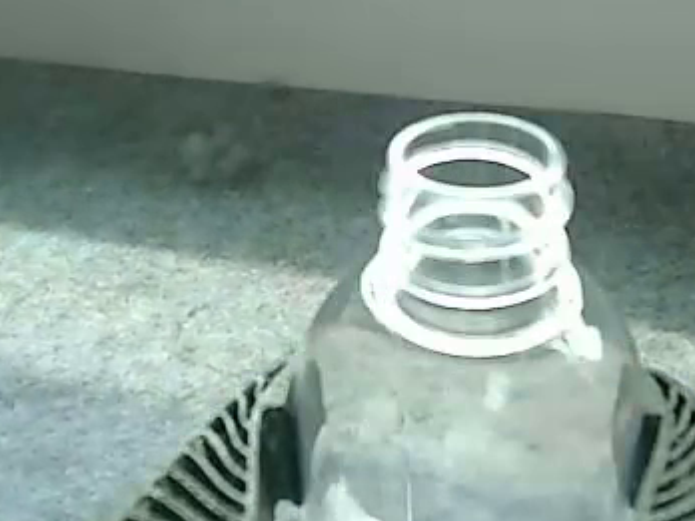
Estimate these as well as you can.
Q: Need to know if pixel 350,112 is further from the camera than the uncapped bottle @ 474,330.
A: Yes
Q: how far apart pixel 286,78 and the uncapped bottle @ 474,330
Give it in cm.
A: 43.1 cm
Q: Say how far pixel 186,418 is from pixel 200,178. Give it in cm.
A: 15.7 cm
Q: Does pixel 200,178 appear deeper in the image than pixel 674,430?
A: Yes
